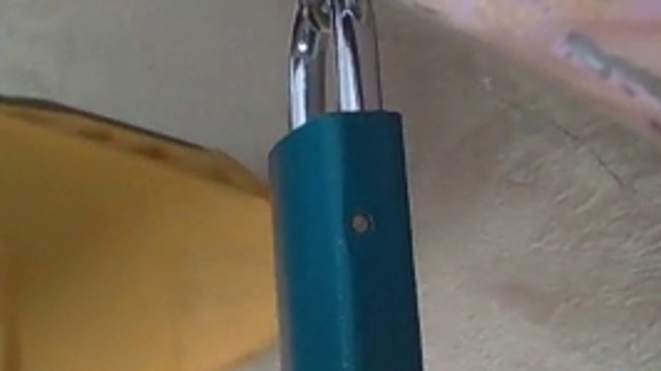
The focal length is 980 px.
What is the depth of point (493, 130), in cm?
14.9
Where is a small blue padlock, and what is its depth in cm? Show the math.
Location: (341, 207)
Edge pixels: (275, 189), (406, 180)
Apparent size = sqrt((406 - 275)^2 + (189 - 180)^2) = 131 px
True size: about 1.2 cm
Depth = focal length * true size / apparent size = 980 * 1.2 / 131 = 9.0 cm
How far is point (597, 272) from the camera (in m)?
0.14
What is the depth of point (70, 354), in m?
0.14
